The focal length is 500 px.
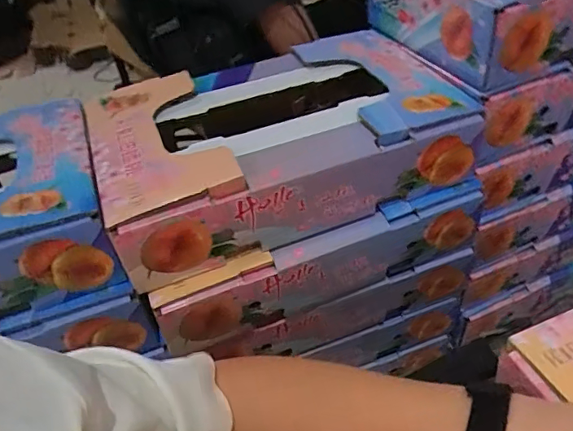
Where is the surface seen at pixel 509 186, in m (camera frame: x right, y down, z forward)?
(0.308, -0.040, 0.682)

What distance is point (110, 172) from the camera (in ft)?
1.736

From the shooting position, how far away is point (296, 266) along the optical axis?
54.7 cm

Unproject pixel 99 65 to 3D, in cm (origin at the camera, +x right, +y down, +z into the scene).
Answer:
(-97.7, -78.4, 262.6)

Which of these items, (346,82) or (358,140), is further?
(346,82)

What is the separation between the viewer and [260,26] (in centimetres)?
103.4

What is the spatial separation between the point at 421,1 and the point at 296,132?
0.250 m

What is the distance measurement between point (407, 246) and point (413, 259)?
36 millimetres

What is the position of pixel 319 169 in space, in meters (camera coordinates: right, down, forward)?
(0.034, -0.047, 0.508)

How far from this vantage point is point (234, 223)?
0.508m

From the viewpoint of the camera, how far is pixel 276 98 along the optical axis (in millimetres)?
648

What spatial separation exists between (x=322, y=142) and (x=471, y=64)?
209 mm

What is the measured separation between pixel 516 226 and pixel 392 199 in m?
0.266

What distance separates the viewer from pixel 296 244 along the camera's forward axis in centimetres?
56.4

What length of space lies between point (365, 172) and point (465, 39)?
213 mm

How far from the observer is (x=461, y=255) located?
66.8 centimetres

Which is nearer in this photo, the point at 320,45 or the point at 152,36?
the point at 320,45

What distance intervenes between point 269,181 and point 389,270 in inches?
8.64

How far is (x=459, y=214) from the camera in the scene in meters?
0.610

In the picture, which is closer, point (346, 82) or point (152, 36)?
point (346, 82)

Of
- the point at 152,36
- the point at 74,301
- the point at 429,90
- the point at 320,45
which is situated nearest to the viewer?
the point at 74,301

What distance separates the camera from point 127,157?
1.796 feet

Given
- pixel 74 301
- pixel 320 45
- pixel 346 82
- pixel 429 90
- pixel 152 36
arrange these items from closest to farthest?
pixel 74 301
pixel 429 90
pixel 346 82
pixel 320 45
pixel 152 36
